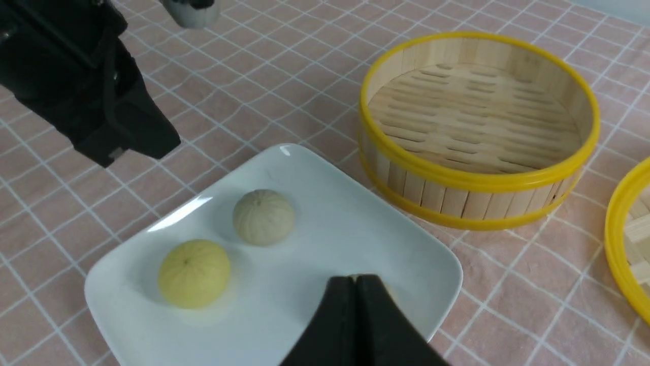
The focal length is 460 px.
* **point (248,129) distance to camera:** 53 cm
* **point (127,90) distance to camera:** 25 cm
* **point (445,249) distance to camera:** 38 cm
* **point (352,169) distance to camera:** 47 cm
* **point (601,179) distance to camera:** 45 cm
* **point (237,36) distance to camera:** 66 cm
